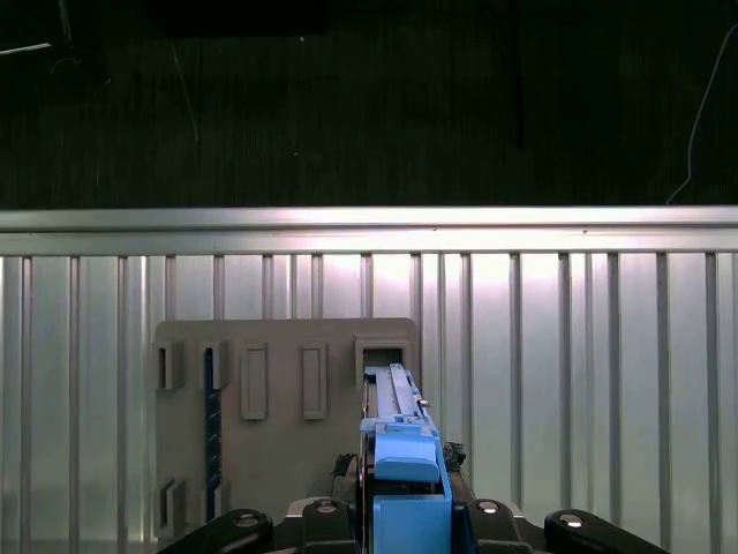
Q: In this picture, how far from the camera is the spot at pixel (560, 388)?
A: 36.5 cm
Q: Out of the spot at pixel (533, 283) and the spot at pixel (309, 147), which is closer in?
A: The spot at pixel (533, 283)
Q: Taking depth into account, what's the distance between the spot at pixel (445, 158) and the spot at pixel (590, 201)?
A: 38.7 cm
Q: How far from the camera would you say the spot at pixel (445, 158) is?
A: 115.7 cm
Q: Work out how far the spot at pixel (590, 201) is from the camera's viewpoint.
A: 115.7 cm
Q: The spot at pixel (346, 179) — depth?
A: 115.7 cm
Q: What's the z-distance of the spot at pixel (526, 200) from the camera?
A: 115.5 cm
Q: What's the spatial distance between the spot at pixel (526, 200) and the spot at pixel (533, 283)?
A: 85.8 cm
